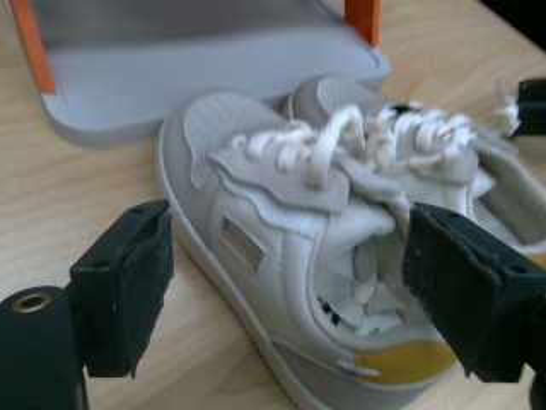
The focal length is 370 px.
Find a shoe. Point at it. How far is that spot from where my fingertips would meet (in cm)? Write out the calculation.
Where the fingertips would meet: at (286, 226), depth ≈ 11.2 cm
Shoe: at (289, 231), depth ≈ 11.8 cm
Forward = object depth - fingertip depth = 11.8 - 11.2 = 0.6 cm
Right of the fingertips ≈ 0.2 cm
Down from the fingertips ≈ 0.2 cm
Straight-line distance = √(forward² + right² + down²) = √(0.6² + 0.2² + 0.2²) = 0.7 cm
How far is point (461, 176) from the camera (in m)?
0.145
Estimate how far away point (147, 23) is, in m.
0.240
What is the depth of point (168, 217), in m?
0.089
